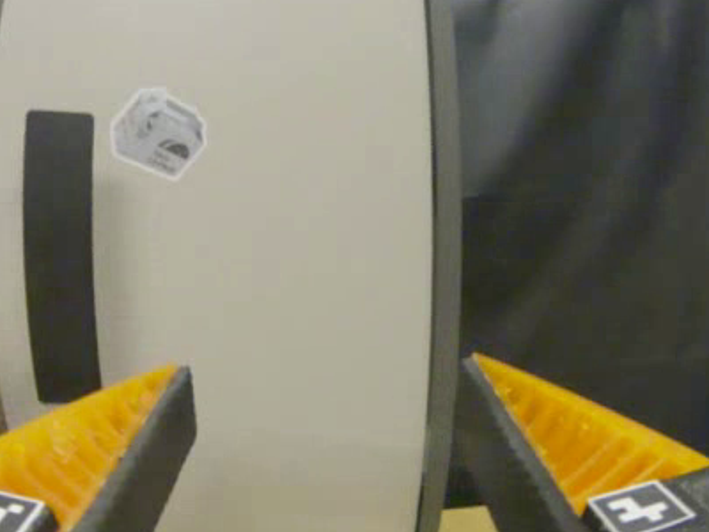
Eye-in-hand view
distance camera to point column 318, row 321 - 33.6 cm
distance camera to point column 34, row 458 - 10.1 cm
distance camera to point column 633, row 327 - 92.9 cm
